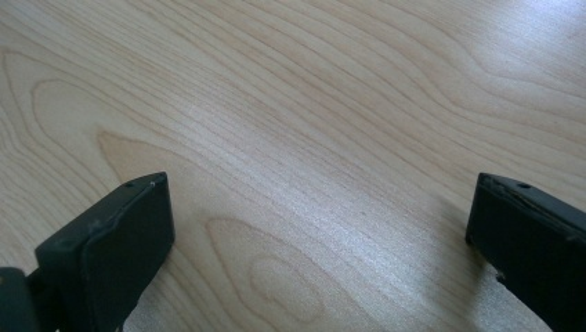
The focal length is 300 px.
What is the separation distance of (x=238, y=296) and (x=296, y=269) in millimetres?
19

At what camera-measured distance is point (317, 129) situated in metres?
0.115

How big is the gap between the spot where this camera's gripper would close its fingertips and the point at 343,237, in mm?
24

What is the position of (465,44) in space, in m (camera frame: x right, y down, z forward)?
(0.078, -0.054, 0.134)

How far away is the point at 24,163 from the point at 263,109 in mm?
89

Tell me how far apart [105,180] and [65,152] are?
21 mm

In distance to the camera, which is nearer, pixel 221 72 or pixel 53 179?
pixel 53 179

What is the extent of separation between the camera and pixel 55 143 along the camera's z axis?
0.112m

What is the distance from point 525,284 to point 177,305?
0.295 feet

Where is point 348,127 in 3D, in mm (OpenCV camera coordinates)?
(22, -14, 115)

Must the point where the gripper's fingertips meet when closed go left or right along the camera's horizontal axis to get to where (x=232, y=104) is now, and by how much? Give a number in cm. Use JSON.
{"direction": "left", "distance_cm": 3.3}

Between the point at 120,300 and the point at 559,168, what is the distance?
0.465ft

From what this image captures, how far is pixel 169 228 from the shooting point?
0.087 meters

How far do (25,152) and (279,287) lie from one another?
0.106 metres

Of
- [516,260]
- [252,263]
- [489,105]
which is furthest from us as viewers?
[489,105]

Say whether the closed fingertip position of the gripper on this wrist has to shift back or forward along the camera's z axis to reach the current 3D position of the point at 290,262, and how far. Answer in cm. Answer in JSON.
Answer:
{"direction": "back", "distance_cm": 1.9}

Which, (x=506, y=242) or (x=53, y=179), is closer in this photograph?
(x=506, y=242)

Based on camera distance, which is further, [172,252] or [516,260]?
[172,252]

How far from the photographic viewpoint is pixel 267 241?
96 millimetres

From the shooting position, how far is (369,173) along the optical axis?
10.6 cm

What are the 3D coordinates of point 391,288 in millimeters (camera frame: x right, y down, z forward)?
(30, 37, 90)

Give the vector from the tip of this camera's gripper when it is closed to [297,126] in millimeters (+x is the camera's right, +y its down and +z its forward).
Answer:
(-7, -21, 3)

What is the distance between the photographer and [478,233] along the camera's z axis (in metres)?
0.080

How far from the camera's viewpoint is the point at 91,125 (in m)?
0.116

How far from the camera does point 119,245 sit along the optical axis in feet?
0.201

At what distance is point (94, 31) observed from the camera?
0.457ft

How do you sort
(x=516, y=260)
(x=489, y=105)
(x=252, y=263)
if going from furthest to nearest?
1. (x=489, y=105)
2. (x=252, y=263)
3. (x=516, y=260)
